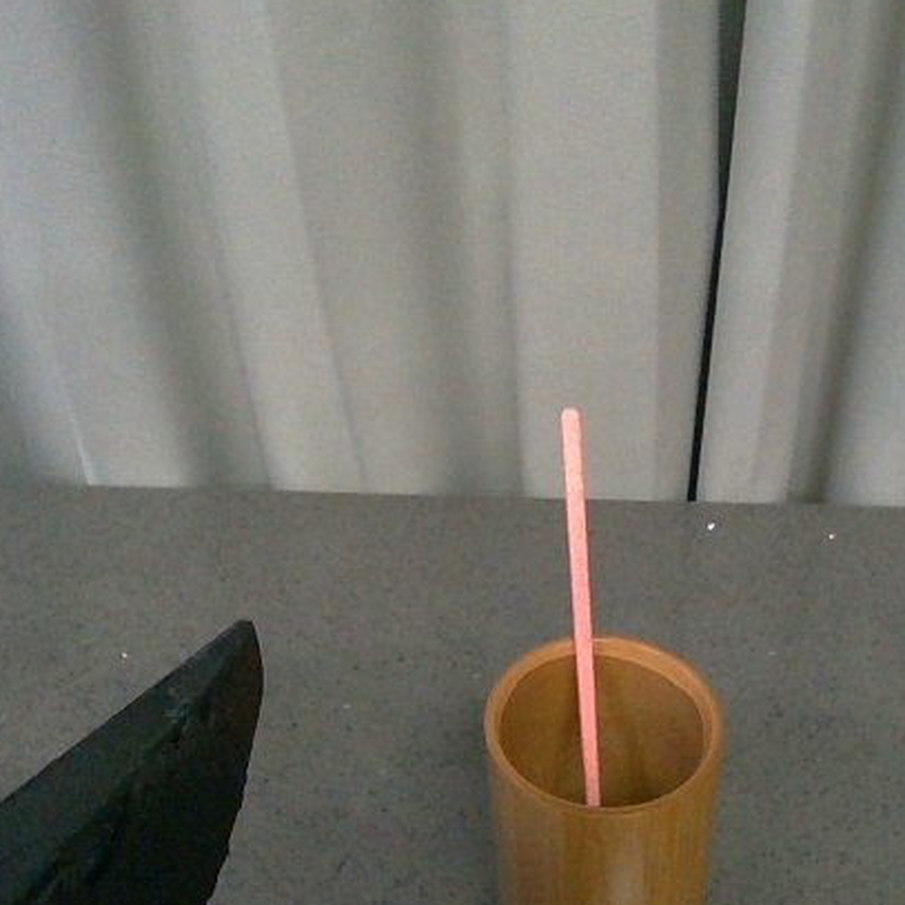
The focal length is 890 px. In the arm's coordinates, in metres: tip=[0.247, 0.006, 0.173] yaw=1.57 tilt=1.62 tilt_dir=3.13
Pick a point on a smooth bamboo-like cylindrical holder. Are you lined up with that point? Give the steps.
Smooth bamboo-like cylindrical holder: pixel (602, 883)
Where the gripper would land, going straight down: below the picture
Offset right in the picture: about 0.008 m
Offset up in the picture: about 0.106 m
Picture right, in the arm's axes = (cos(yaw), sin(yaw)) = (cos(1.57), sin(1.57)) = (0.001, 1.000)
Picture up, in the arm's axes = (-sin(yaw), cos(yaw)) = (-1.000, 0.001)
Move = offset right * picture right + offset up * picture up = 0.008 * (0.001, 1.000) + 0.106 * (-1.000, 0.001) = (-0.106, 0.008) m
Goal = tip + move = (0.247, 0.006) + (-0.106, 0.008) = (0.141, 0.014) m
Distance to move = sqrt((-0.106)^2 + 0.008^2) = 0.106 m
Lined up (within 0.02 m)? 0.106 >= 0.02, so no
